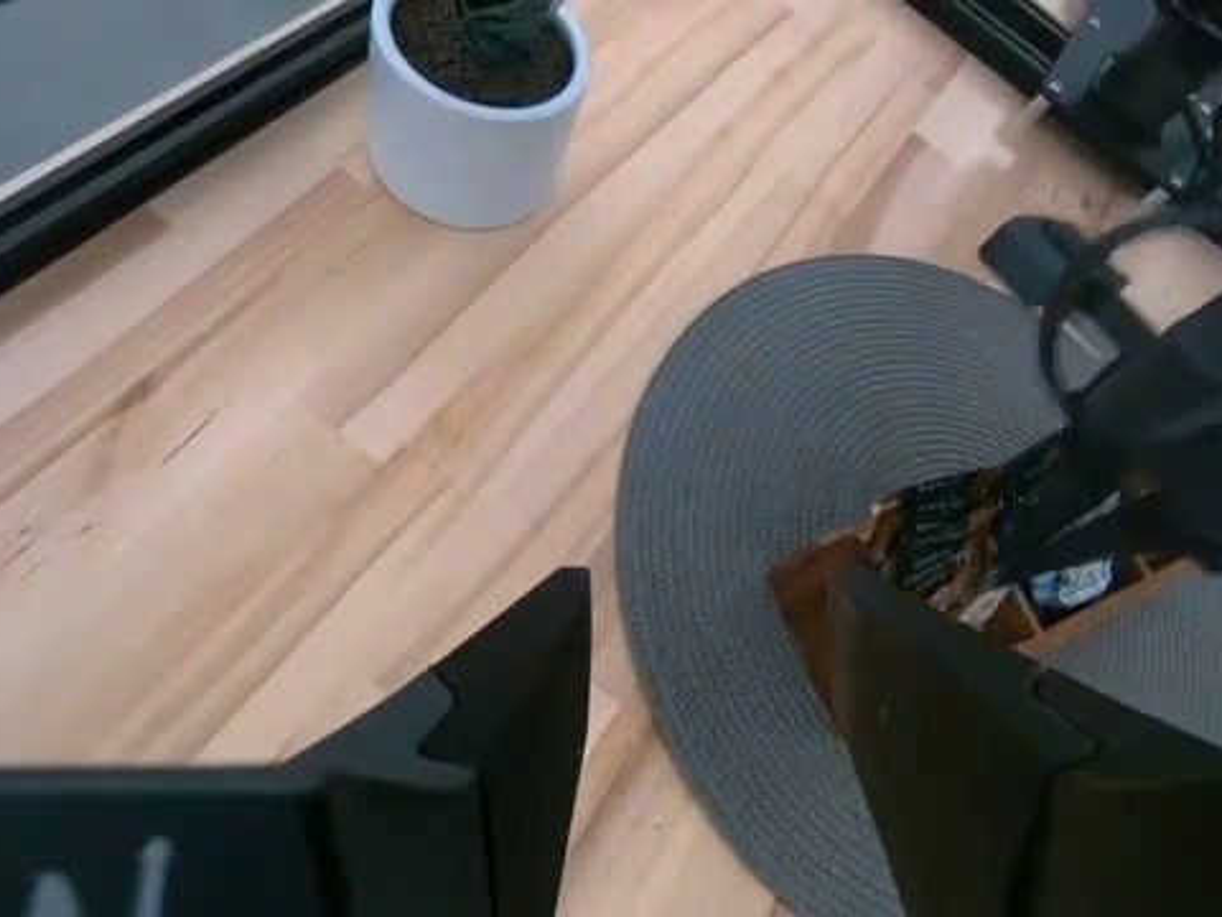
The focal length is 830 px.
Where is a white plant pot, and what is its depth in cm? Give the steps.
Position in the image: (464, 156)
Edges: (371, 112), (574, 121)
Apparent size = sqrt((574 - 371)^2 + (121 - 112)^2) = 203 px
Real size: about 9.1 cm
Distance from the camera = focal length * real size / apparent size = 830 * 9.1 / 203 = 37.2 cm
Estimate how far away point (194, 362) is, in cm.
33.4
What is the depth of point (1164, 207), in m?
0.592
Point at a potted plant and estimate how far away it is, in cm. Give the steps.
Position in the image: (482, 62)
Edges: (370, 114), (576, 114)
Apparent size = 576 - 370 = 206 px
Real size: about 9.3 cm
Distance from the camera = focal length * real size / apparent size = 830 * 9.3 / 206 = 37.5 cm
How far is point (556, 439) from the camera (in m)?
0.372
